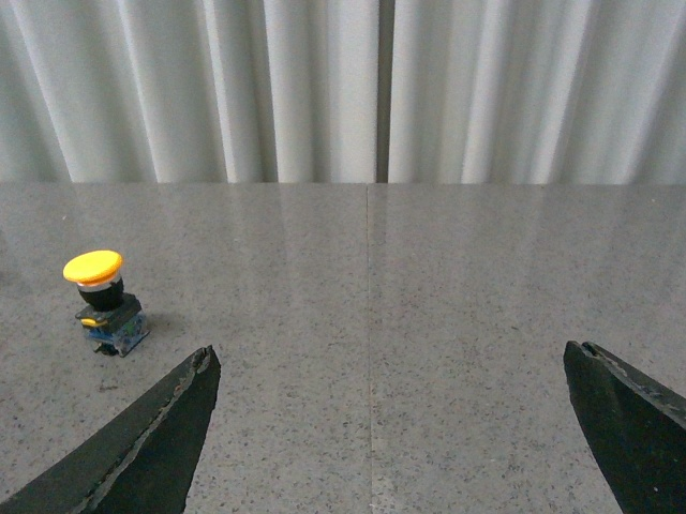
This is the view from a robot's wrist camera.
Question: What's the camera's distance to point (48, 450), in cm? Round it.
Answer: 26 centimetres

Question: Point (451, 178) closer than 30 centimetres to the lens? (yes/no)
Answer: no

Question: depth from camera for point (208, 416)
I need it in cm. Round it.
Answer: 9 centimetres

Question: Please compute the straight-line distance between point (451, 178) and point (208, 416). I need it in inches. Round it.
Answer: 26 inches

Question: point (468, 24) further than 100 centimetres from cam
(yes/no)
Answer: no

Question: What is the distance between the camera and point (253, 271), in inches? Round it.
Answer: 18 inches

